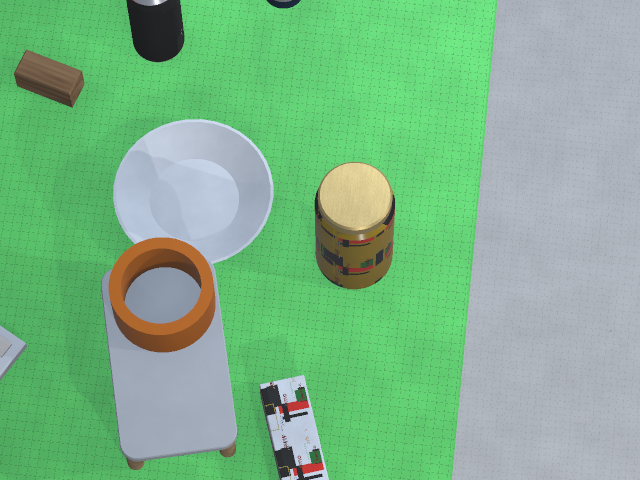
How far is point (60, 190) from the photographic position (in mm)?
2644

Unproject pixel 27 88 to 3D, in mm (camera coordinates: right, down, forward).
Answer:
(-297, -154, 2680)

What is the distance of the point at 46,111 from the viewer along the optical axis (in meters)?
2.677

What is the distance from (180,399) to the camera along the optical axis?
2.488 m

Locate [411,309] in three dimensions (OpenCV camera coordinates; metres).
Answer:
(0.090, 0.068, 2.593)

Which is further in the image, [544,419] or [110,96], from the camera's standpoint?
[544,419]

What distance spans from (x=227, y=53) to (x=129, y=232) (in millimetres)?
229

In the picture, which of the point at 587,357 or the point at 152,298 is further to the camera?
the point at 587,357

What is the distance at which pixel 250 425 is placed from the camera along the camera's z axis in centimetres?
254.8

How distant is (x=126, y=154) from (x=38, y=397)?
26.2 centimetres

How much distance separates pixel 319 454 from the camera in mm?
2497

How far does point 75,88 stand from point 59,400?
325 millimetres

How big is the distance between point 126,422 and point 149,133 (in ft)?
1.056

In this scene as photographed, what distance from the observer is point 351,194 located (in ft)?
8.117

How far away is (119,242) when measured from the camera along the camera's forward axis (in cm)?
262.2

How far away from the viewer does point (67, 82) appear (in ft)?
8.702

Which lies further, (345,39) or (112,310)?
(345,39)
